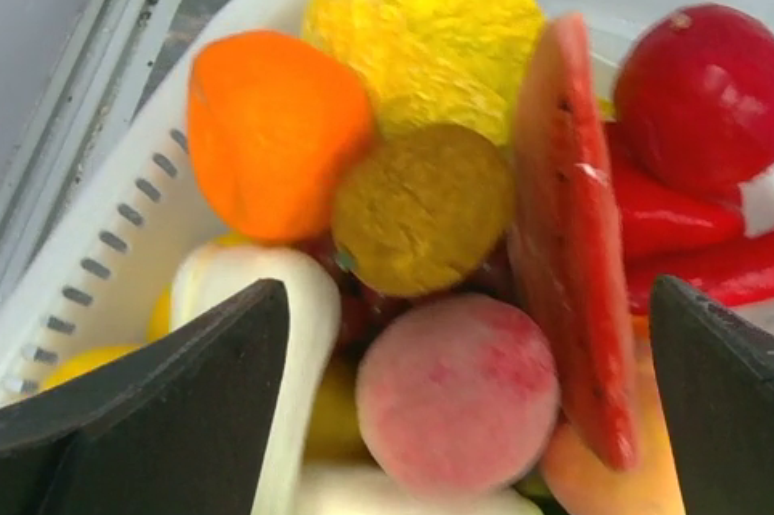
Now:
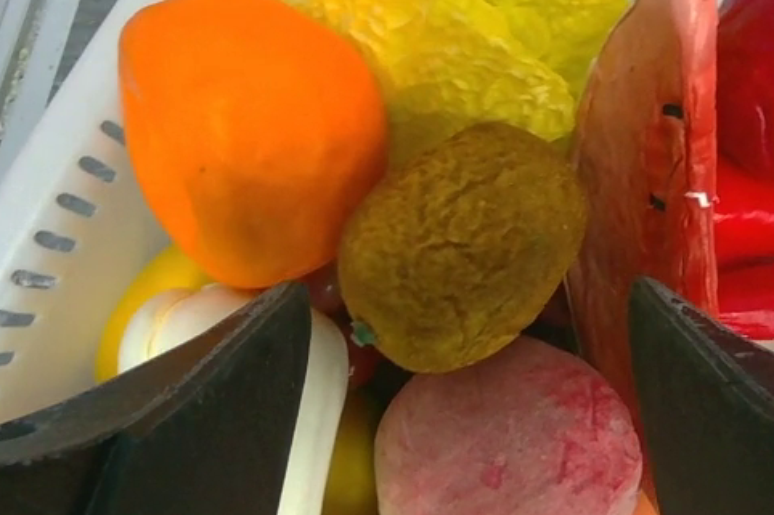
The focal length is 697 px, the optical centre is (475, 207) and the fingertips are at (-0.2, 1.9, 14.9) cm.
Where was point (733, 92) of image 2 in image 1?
[632, 110]
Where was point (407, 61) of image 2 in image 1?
[387, 81]
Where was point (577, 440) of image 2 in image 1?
[503, 351]
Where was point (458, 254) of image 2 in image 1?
[411, 197]
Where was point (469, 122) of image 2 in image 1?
[429, 123]
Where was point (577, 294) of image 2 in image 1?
[516, 264]
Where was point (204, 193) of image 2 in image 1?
[242, 165]
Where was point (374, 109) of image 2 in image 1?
[363, 114]
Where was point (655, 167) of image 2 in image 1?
[557, 150]
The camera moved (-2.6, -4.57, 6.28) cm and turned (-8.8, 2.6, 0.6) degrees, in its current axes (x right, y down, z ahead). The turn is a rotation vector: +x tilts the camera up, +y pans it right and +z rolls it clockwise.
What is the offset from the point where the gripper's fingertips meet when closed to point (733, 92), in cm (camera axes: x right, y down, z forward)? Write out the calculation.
In image 1: (632, 110)
Lens distortion: small
Without the rotation = (632, 110) rotated by (8.8, -2.6, -0.6) degrees = (602, -3)
Parallax in x = 602 - 733 = -131 px
Pixels from centre = 602 - 475 = 127 px
Depth = (focal length · move right - pixels from centre · move ahead) / parallax = (697 · (-2.6) - 127 · 6.28) / (-131) = (-1812.2 - 797.56) / (-131) = -2609.76 / (-131) = 19.9 cm
Right of the camera = (x - centre x) · depth / focal length = (733 - 475) · 19.9 / 697 = 7.4 cm
Down from the camera = (y - centre y) · depth / focal length = (92 - 207) · 19.9 / 697 = -3.3 cm
From the fingertips = (right, down, depth) - fingertips = (7.4, -3.3, 19.9) - (-0.2, 1.9, 14.9) = (7.6, -5.2, 5.0) cm
If I closed now, would that point be between the fingertips? no
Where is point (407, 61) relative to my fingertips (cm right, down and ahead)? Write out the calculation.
In image 1: (387, 81)
Lens distortion: small
Without the rotation = (387, 81) rotated by (8.8, -2.6, -0.6) degrees = (348, -34)
Parallax in y = -34 - 61 = -95 px
Pixels from centre = -34 - 207 = -241 px
Depth = (focal length · move down - pixels from centre · move ahead) / parallax = (697 · (-4.57) - (-241) · 6.28) / (-95) = (-3185.29 - (-1513.48)) / (-95) = -1671.81 / (-95) = 17.6 cm
Right of the camera = (x - centre x) · depth / focal length = (407 - 475) · 17.6 / 697 = -1.7 cm
Down from the camera = (y - centre y) · depth / focal length = (61 - 207) · 17.6 / 697 = -3.7 cm
From the fingertips = (right, down, depth) - fingertips = (-1.7, -3.7, 17.6) - (-0.2, 1.9, 14.9) = (-1.5, -5.6, 2.7) cm
If I closed now, would that point be between the fingertips? no
